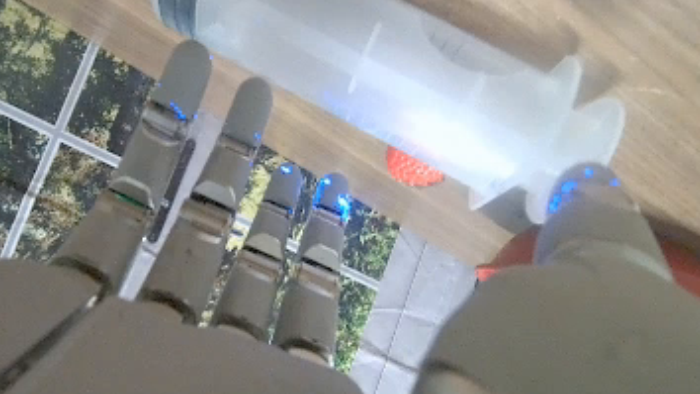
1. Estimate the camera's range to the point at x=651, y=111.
0.202 m.
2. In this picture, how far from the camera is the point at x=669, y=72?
It's 0.178 m away.
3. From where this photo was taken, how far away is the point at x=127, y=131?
About 0.484 m from the camera.
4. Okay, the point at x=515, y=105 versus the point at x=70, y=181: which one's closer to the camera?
I'd say the point at x=515, y=105.
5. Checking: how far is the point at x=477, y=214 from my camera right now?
Roughly 0.430 m from the viewpoint.
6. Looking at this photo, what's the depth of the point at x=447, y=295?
Its depth is about 0.671 m.
